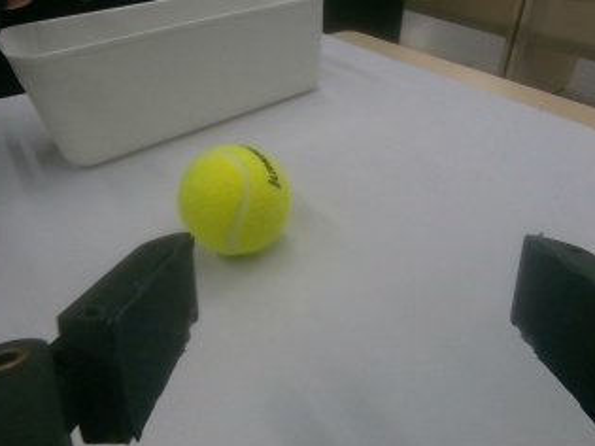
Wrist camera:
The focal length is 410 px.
[request] As a diptych made by cutting this image in two, which panel shows the part of the bin at x=172, y=72, left or right?
(1) left
(2) right
[reply] (1)
[request] Dragging the bin at x=172, y=72 to the right in the image: away from the centre or toward the centre?
(1) away from the centre
(2) toward the centre
[reply] (2)
